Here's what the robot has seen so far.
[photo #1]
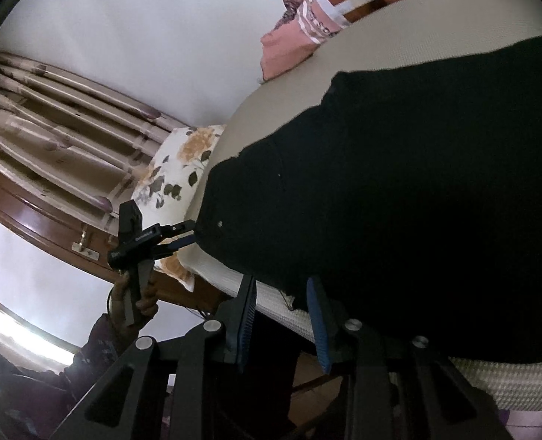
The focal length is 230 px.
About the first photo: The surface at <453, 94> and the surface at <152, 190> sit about 85 centimeters from each other.
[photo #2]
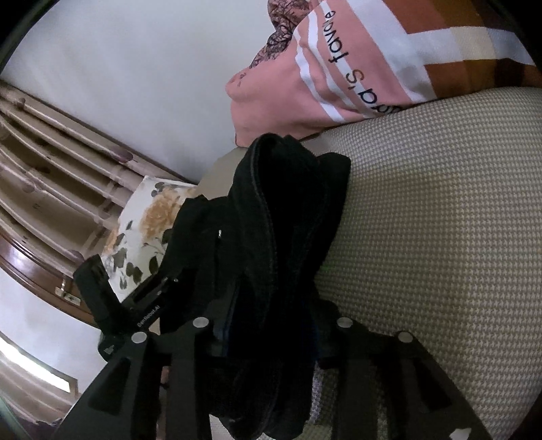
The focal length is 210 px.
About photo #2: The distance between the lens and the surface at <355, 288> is 11 centimeters.
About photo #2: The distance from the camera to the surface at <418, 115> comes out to 10 centimeters.
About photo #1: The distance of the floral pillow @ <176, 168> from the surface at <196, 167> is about 10 centimeters.
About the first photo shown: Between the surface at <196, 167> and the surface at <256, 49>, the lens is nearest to the surface at <256, 49>.
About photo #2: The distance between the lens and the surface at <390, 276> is 9 centimeters.
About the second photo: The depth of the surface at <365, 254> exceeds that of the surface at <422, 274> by 3 centimeters.
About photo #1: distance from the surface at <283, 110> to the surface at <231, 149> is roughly 21 centimeters
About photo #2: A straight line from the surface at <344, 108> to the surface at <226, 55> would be 34 centimeters long.
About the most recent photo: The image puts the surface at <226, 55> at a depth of 31 centimeters.
